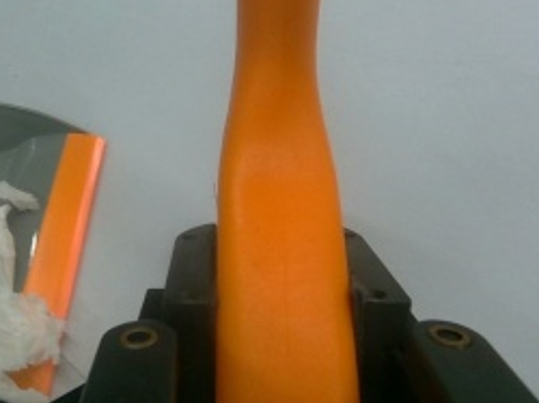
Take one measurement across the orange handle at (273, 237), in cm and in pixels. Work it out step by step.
Actual size ≈ 2.2 cm
Edges: (218, 239), (340, 235)
Apparent size = √((340 − 218)² + (239 − 235)²) = 122 px
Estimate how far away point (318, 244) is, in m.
0.082
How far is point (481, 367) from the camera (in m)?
0.063
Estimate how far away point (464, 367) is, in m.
0.063
